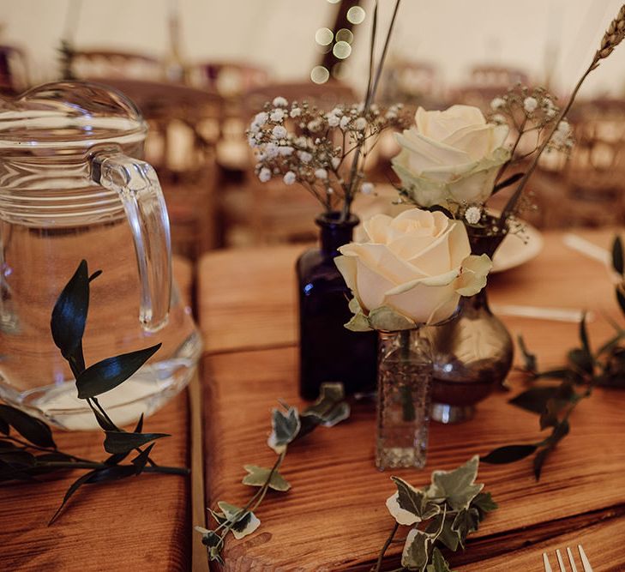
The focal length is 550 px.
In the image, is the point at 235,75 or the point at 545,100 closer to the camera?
the point at 545,100

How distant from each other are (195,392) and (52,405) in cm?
21

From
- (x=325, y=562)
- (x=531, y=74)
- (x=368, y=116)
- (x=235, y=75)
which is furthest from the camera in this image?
(x=531, y=74)

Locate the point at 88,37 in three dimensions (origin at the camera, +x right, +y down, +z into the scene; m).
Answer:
(-1.81, -2.02, 4.44)

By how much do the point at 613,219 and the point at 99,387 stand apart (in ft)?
8.06

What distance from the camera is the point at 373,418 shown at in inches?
20.9

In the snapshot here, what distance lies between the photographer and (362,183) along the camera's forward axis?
490 millimetres

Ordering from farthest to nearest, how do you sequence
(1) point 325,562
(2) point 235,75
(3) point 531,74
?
(3) point 531,74
(2) point 235,75
(1) point 325,562

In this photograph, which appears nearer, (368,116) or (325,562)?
(325,562)

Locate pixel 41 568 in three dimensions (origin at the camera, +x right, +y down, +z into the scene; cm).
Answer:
(-18, 19, 37)

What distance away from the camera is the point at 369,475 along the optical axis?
457 mm

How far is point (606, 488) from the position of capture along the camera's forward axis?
0.45m

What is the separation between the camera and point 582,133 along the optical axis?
237 cm

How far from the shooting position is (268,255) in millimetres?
955

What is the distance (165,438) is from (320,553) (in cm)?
19

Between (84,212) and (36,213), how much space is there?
36 mm

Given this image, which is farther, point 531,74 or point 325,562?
point 531,74

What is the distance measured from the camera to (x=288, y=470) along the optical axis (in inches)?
18.3

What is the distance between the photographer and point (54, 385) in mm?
465

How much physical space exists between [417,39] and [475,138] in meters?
5.07

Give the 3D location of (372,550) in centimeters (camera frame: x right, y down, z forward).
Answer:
(4, 19, 38)

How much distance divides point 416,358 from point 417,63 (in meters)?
4.09

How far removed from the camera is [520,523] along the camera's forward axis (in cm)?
41
